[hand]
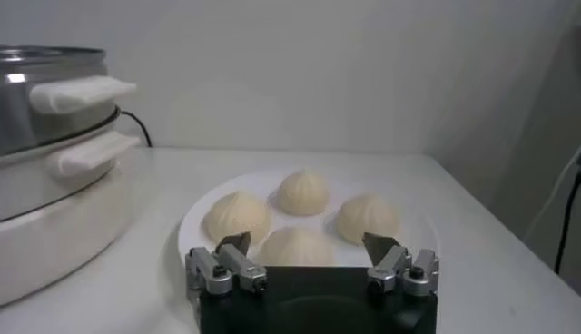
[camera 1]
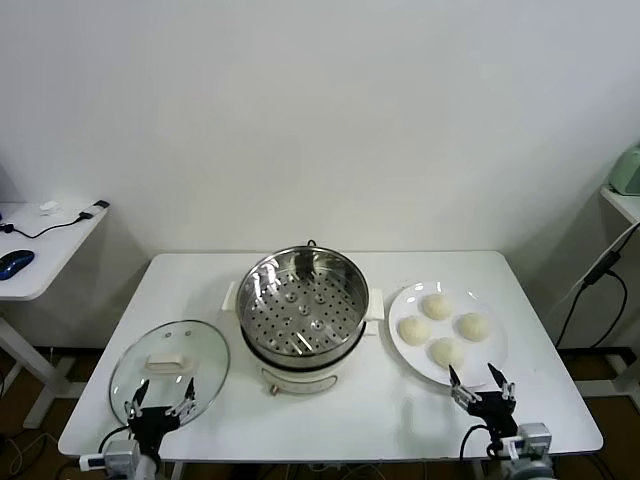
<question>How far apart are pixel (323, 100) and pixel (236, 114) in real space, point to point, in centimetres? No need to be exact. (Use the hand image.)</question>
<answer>17 cm</answer>
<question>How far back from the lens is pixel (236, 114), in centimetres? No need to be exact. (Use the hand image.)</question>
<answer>56 cm</answer>
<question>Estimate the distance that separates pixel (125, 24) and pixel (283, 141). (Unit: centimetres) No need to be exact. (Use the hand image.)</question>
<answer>33 cm</answer>
